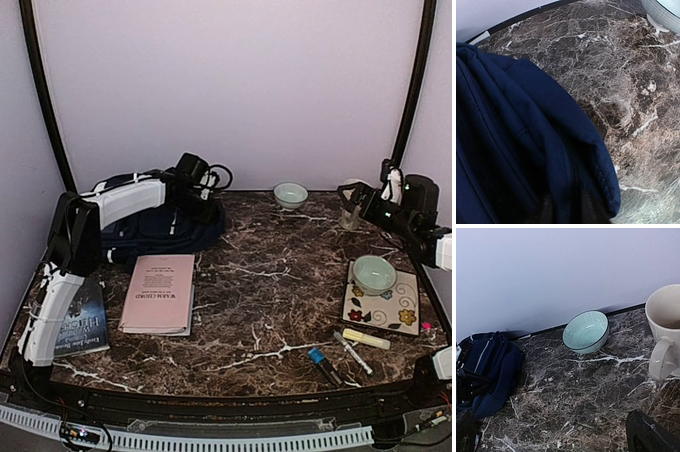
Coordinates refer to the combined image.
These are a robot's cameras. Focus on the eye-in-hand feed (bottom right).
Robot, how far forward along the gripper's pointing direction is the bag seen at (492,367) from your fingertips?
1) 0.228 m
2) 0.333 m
2
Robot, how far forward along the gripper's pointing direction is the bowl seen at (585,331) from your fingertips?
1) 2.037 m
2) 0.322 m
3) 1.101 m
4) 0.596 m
2
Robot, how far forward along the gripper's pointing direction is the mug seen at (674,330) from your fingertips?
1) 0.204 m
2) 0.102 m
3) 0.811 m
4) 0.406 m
2
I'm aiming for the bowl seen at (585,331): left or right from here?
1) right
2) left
1
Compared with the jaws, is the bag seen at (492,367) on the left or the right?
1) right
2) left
2
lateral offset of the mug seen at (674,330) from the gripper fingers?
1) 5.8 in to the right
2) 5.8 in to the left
1
